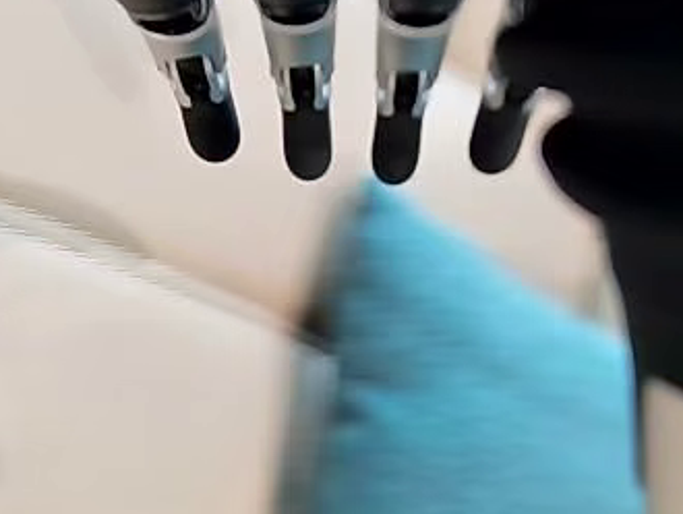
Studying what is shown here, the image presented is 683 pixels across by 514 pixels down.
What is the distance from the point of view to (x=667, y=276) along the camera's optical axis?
0.176ft

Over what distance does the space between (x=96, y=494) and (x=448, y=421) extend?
0.15 metres

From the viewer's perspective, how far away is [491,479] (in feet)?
0.94

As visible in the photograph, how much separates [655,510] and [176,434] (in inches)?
9.14

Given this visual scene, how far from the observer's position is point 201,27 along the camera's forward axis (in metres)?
0.13

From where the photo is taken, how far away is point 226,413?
288 mm

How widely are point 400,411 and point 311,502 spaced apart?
0.209 feet

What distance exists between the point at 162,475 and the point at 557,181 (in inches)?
9.70

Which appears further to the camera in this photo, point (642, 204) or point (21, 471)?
point (21, 471)

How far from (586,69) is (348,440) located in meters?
0.28

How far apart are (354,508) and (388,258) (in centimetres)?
12.2

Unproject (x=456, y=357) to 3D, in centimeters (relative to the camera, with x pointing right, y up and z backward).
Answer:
(5.5, -4.9, -30.7)

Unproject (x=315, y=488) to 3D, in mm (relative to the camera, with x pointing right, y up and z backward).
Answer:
(-13, -113, -315)

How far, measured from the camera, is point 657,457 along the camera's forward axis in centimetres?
6.5

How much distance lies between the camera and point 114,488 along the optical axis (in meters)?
0.26

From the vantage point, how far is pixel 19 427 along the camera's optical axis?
23.4cm

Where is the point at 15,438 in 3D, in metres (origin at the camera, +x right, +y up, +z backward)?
(-0.112, -0.063, -0.233)

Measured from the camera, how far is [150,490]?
0.27 m

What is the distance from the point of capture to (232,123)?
0.17 metres
